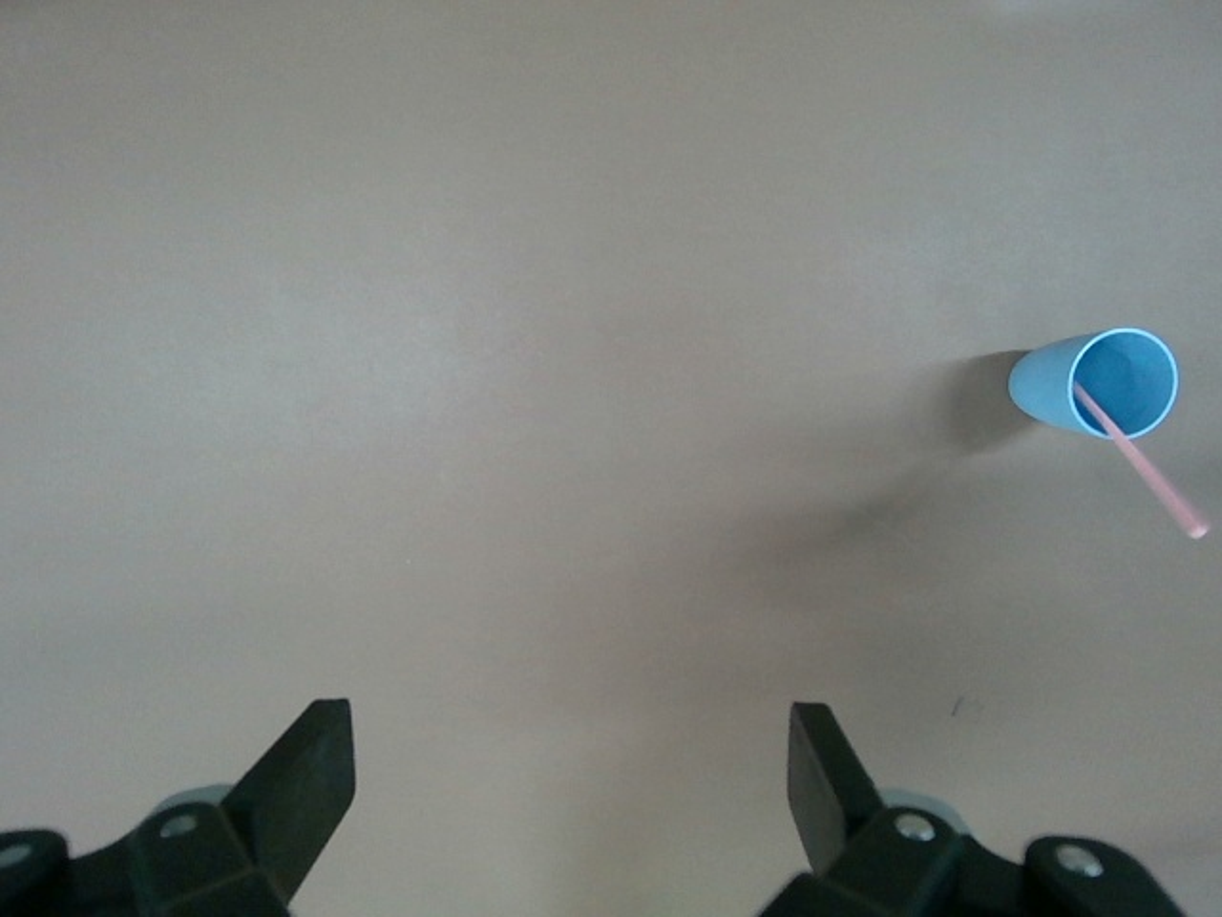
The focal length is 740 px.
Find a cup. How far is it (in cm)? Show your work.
Pixel: (1053, 383)
Opposite edges: (1009, 383), (1179, 383)
Size in pixels = 1179 - 1009 = 170 px
Physical size ≈ 12.0 cm
Distance from the camera = focal length × physical size / size in pixels = 740 × 12.0 / 170 = 52.2 cm
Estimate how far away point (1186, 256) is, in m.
0.603
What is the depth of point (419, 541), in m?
0.627
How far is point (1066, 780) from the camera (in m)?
0.654
